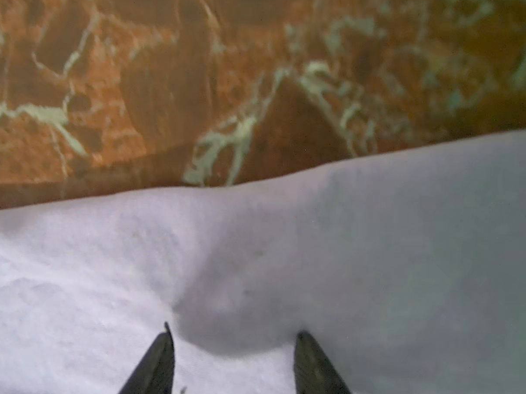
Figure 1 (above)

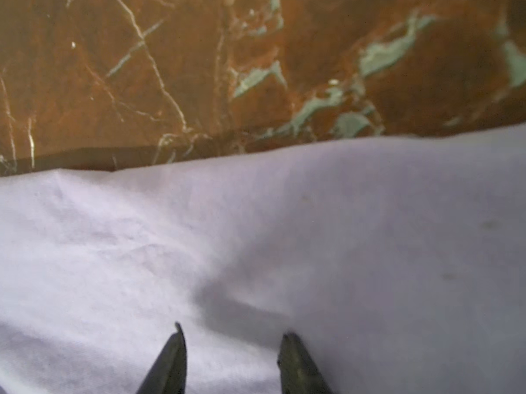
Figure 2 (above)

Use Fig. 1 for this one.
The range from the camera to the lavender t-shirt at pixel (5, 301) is 12.1 centimetres.
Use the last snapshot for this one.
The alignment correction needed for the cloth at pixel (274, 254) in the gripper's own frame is 1.5 centimetres right and 2.7 centimetres up.
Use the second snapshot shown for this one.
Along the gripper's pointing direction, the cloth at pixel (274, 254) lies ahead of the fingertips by 0.9 centimetres.
